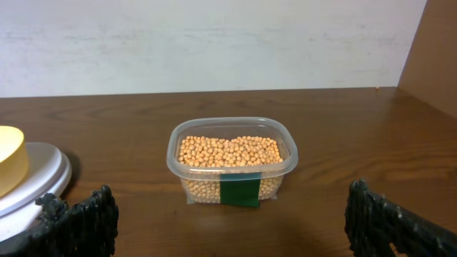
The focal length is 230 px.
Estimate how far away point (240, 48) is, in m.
0.563
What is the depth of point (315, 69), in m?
0.605
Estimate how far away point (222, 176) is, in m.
0.255
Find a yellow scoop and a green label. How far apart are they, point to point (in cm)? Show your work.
Yellow scoop: at (13, 153), depth: about 25.5 cm
Green label: at (238, 190), depth: about 27.5 cm
Difference across the image: about 25.6 cm
Depth difference = 27.5 - 25.5 = 2.0 cm
Straight-line distance = sqrt(difference across the image^2 + depth difference^2) = sqrt(25.6^2 + 2.0^2) = 25.7 cm
